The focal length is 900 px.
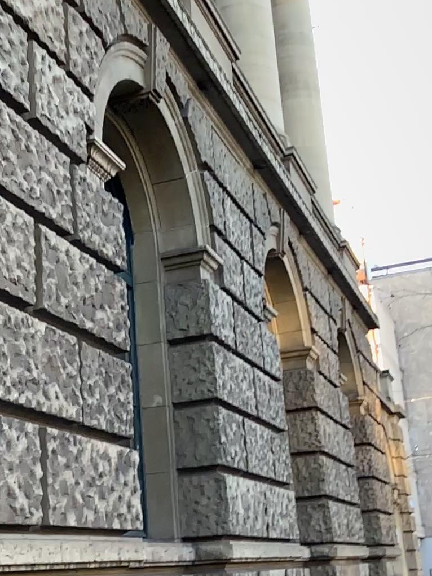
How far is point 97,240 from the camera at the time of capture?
496 cm

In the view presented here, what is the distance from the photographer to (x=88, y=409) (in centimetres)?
449

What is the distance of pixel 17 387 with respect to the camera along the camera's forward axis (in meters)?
3.82

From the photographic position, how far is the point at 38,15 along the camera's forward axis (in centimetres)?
478

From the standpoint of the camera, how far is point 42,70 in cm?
469

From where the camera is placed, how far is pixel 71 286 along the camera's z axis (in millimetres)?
4537
